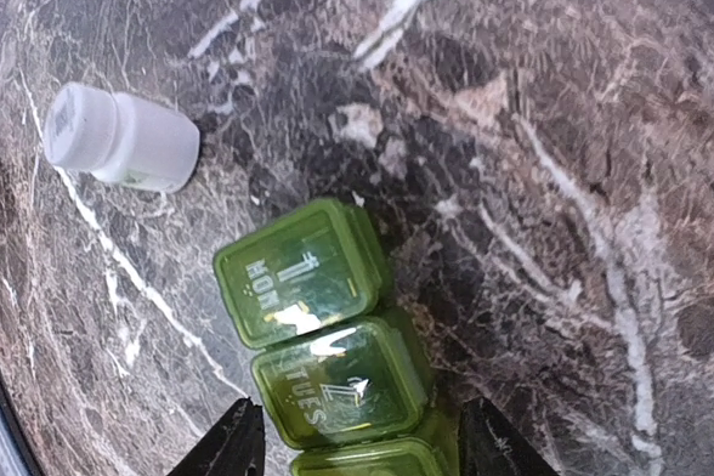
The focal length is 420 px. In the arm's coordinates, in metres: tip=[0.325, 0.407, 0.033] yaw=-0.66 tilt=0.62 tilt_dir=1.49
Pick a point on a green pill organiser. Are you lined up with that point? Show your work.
Green pill organiser: at (415, 465)
Where the gripper would land if lowered vertically: (361, 420)
Error right in the image ≈ 0.016 m
Error up in the image ≈ -0.006 m
Image right, in the arm's axes = (cos(yaw), sin(yaw)) = (cos(-0.66), sin(-0.66)) = (0.790, -0.613)
Image up, in the arm's axes = (-sin(yaw), cos(yaw)) = (0.613, 0.790)
Move = error right × image right + error up × image up = 0.016 × (0.790, -0.613) + (-0.006) × (0.613, 0.790) = (0.009, -0.015) m
New position = tip + move = (0.325, 0.407) + (0.009, -0.015) = (0.334, 0.392) m
Distance to move = √(0.009² + (-0.015)²) = 0.017 m
Lined up (within 0.02 m)? 0.017 < 0.02, so yes
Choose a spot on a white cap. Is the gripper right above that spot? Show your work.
White cap: at (81, 123)
Where the gripper would land if lowered vertically: (361, 420)
Error right in the image ≈ -0.069 m
Error up in the image ≈ 0.076 m
Image right, in the arm's axes = (cos(yaw), sin(yaw)) = (cos(-0.66), sin(-0.66)) = (0.790, -0.613)
Image up, in the arm's axes = (-sin(yaw), cos(yaw)) = (0.613, 0.790)
Move = error right × image right + error up × image up = -0.069 × (0.790, -0.613) + 0.076 × (0.613, 0.790) = (-0.008, 0.102) m
New position = tip + move = (0.325, 0.407) + (-0.008, 0.102) = (0.317, 0.509) m
Distance to move = √((-0.008)² + 0.102²) = 0.102 m
Lined up (within 0.02 m)? 0.102 ≥ 0.02, so no
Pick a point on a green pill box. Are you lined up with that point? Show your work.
Green pill box: at (313, 271)
Where the gripper would land if lowered vertically: (361, 420)
Error right in the image ≈ -0.008 m
Error up in the image ≈ 0.038 m
Image right, in the arm's axes = (cos(yaw), sin(yaw)) = (cos(-0.66), sin(-0.66)) = (0.790, -0.613)
Image up, in the arm's axes = (-sin(yaw), cos(yaw)) = (0.613, 0.790)
Move = error right × image right + error up × image up = -0.008 × (0.790, -0.613) + 0.038 × (0.613, 0.790) = (0.017, 0.035) m
New position = tip + move = (0.325, 0.407) + (0.017, 0.035) = (0.342, 0.442) m
Distance to move = √(0.017² + 0.035²) = 0.039 m
Lined up (within 0.02 m)? 0.039 ≥ 0.02, so no
